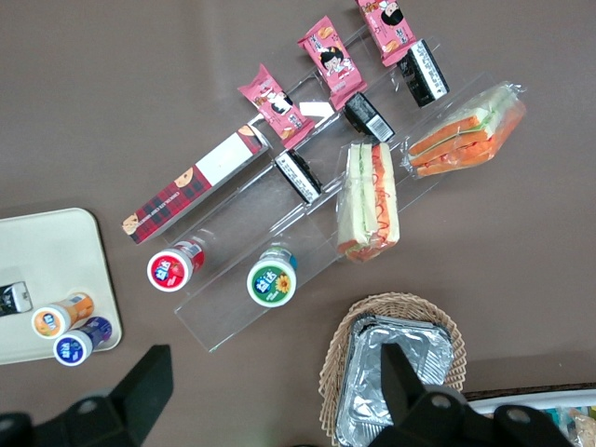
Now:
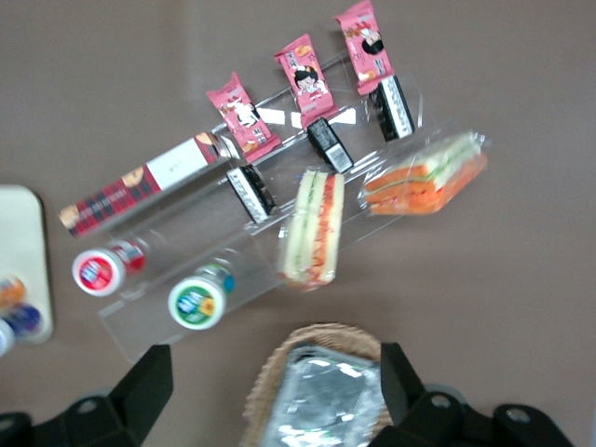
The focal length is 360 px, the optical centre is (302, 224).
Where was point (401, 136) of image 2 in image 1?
[437, 97]
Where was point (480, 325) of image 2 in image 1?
[532, 275]
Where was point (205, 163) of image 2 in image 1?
[250, 154]
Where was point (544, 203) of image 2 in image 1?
[581, 145]
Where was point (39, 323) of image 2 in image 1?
[110, 331]
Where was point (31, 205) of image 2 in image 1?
[88, 223]
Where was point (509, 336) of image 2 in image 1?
[564, 282]
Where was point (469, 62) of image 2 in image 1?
[487, 17]
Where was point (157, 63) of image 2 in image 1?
[185, 69]
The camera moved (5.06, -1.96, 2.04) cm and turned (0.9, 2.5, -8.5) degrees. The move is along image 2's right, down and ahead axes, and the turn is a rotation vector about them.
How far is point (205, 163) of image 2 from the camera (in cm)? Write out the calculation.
Match in image 1: (250, 154)
Lens distortion: small
With the camera's turn undone = (250, 154) rotated by (-0.9, -2.5, 8.5) degrees = (245, 151)
Parallax in x = 245 - 205 = 40 px
Pixels from centre = 245 - 302 = -57 px
Depth = (focal length · move right - pixels from centre · move ahead) / parallax = (360 · 5.06 - (-57) · 2.04) / 40 = (1821.6 - (-116.28)) / 40 = 1937.88 / 40 = 48.4 cm
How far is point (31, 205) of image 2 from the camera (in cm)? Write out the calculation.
Match in image 1: (88, 223)
Lens distortion: small
With the camera's turn undone = (88, 223) rotated by (-0.9, -2.5, 8.5) degrees = (69, 195)
Parallax in x = 69 - 31 = 38 px
Pixels from centre = 69 - 302 = -233 px
Depth = (focal length · move right - pixels from centre · move ahead) / parallax = (360 · 5.06 - (-233) · 2.04) / 38 = (1821.6 - (-475.32)) / 38 = 2296.92 / 38 = 60.4 cm
